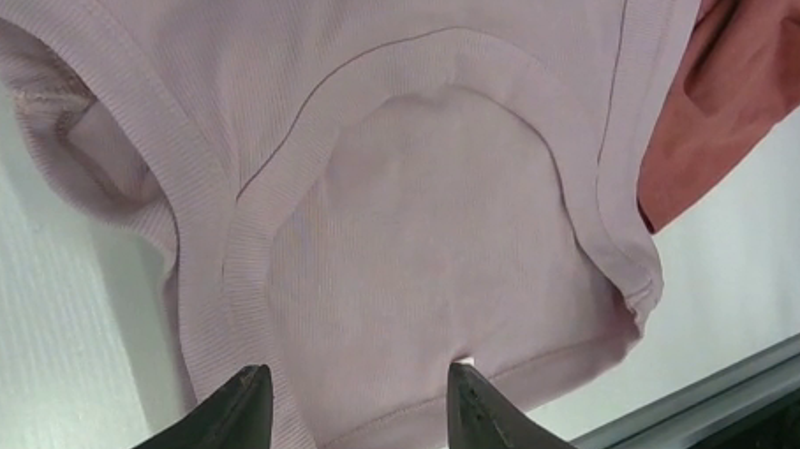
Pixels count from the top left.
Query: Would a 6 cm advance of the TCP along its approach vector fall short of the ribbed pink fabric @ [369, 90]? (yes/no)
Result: yes
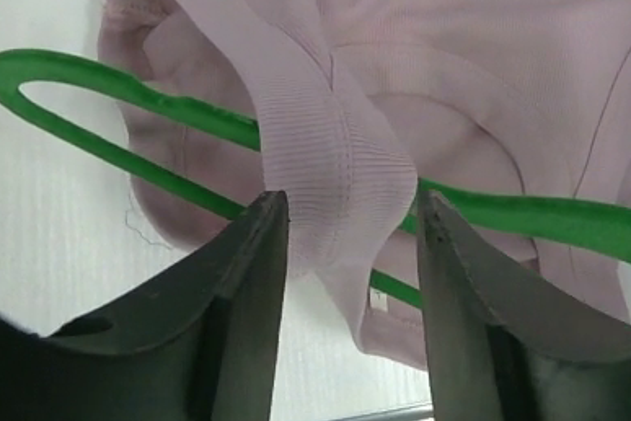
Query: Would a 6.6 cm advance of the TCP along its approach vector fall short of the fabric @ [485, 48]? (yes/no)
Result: yes
